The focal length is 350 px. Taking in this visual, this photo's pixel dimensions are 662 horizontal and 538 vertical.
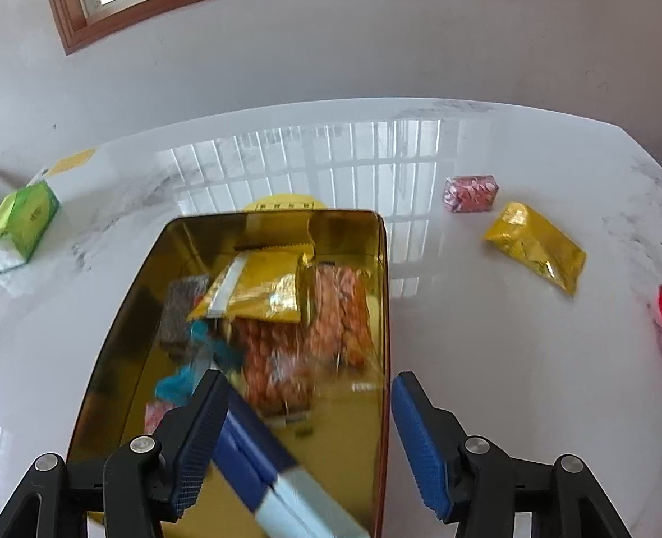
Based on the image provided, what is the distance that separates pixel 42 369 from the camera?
23.2 cm

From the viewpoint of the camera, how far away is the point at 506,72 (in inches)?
37.45

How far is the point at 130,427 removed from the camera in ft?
0.64

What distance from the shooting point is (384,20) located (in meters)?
0.86

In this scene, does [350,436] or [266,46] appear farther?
[266,46]

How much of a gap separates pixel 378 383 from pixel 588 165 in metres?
0.47

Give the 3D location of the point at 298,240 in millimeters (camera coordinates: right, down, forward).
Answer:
(-26, -23, 281)

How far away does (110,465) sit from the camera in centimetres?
5.8

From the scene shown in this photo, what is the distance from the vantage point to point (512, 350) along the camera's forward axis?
0.23 metres

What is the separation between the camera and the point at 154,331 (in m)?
0.25

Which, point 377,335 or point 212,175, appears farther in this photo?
point 212,175

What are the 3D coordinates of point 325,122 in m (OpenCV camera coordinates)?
(-0.006, -0.221, 0.487)

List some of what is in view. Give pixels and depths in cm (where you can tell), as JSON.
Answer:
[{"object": "orange twist pack", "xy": [340, 311], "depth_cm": 22.5}, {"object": "yellow foil packet", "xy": [537, 247], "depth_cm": 26.7}, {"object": "small pink packet", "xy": [470, 193], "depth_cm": 30.7}, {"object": "gold tin", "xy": [382, 300], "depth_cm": 21.8}, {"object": "round yellow sticker", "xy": [287, 202]}, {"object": "green tissue pack", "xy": [21, 221], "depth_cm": 33.2}]

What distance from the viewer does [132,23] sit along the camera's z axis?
30.45 inches

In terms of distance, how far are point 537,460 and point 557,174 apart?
0.37 metres

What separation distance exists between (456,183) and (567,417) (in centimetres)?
22.7

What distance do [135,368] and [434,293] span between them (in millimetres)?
237

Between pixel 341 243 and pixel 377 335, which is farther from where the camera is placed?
pixel 341 243
